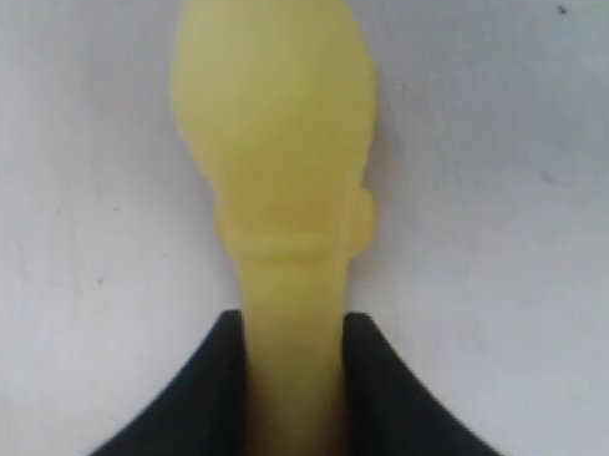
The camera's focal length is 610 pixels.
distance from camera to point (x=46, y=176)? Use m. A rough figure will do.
0.16
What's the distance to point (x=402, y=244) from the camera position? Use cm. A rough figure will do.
14
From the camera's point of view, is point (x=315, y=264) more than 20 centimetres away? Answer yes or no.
no
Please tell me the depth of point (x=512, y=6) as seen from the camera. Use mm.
138
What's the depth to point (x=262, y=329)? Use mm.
100
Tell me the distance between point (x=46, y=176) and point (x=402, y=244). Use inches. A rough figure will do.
4
